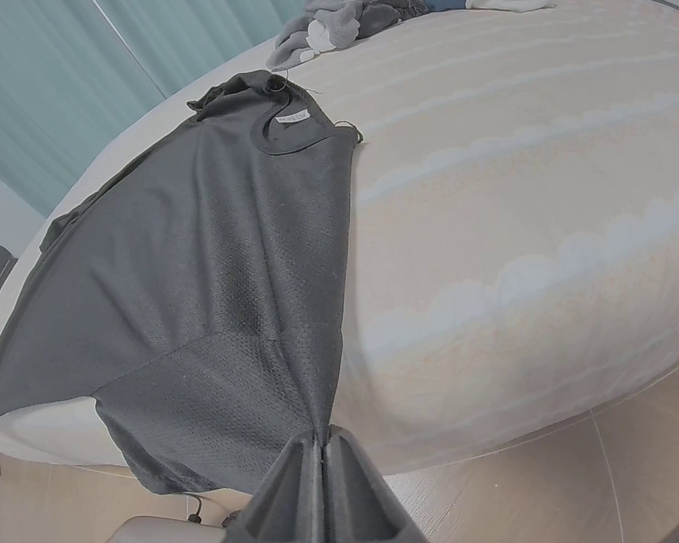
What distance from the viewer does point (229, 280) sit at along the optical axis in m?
0.14

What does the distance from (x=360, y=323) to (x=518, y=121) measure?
0.516 feet

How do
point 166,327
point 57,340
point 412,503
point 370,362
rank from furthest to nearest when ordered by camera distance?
point 412,503, point 57,340, point 166,327, point 370,362

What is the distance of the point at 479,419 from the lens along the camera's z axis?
4.76 inches

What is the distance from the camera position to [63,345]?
17.0 centimetres

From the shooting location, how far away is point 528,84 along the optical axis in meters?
0.17

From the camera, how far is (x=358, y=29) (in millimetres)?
383

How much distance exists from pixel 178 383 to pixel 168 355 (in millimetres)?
19

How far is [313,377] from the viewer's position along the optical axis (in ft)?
0.31

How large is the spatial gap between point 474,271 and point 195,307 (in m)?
0.14

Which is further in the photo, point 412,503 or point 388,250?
point 412,503

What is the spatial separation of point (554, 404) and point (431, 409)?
78 mm

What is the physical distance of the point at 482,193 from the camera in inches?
4.95

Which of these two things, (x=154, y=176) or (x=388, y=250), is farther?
(x=154, y=176)

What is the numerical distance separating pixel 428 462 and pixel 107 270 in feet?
0.97

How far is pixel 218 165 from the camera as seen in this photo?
23.5cm

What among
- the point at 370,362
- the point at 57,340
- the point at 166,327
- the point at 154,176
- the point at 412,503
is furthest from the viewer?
the point at 412,503

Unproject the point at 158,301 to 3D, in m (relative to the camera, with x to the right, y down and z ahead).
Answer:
(-0.114, 0.018, 0.156)

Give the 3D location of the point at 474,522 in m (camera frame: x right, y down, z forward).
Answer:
(0.214, 0.374, 0.314)

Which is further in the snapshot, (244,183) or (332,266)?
(244,183)

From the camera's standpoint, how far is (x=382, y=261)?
0.12 m

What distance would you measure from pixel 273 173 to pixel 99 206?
390mm

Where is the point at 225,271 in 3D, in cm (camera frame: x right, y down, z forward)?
(-6.0, 0.0, 14.2)
